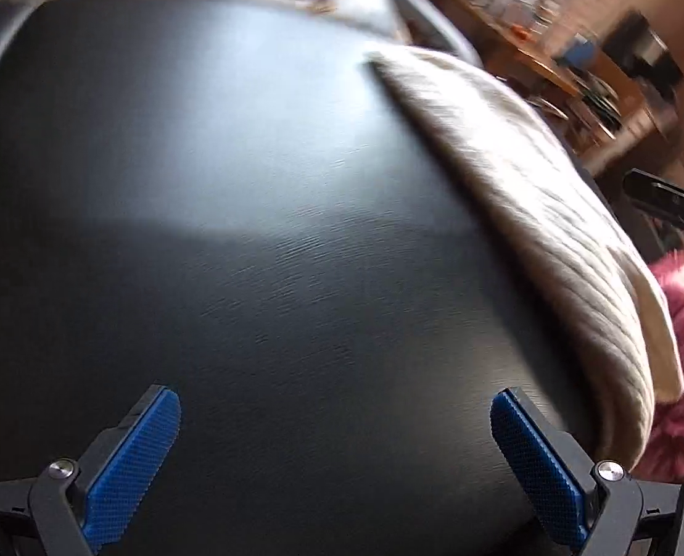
Can you tell me whether the spot at (594, 210) or the spot at (210, 184) is closer to the camera? Answer: the spot at (210, 184)
Tell me if the spot at (65, 65) is farther away than the spot at (45, 146). Answer: yes
Tell me the distance between the spot at (65, 65) and the spot at (45, 146). Answer: approx. 87mm
What's the z-distance of the spot at (527, 38) from the camera? Answer: approx. 1012mm
Between the spot at (189, 403) and the spot at (513, 13), how much farther out is the latter? Answer: approx. 816mm
What's the 3D distance the spot at (189, 403) to the spot at (210, 184)? Answer: approx. 116mm
